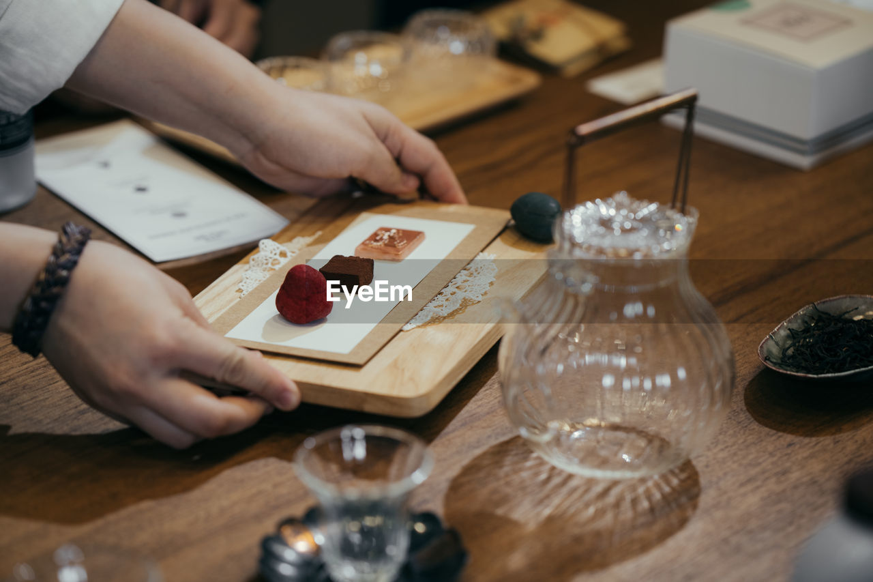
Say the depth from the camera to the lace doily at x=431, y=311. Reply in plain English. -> I'd say 65.3 centimeters.
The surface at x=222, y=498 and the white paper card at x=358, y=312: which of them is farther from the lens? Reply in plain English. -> The white paper card at x=358, y=312 is farther.
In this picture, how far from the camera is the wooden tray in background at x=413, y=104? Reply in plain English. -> I'd say 95.3 centimeters.
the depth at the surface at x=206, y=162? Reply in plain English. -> 89.3 centimeters or so.
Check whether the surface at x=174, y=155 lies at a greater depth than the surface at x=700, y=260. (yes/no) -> Yes.
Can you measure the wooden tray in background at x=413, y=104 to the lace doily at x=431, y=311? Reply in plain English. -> Around 33.4 centimeters.
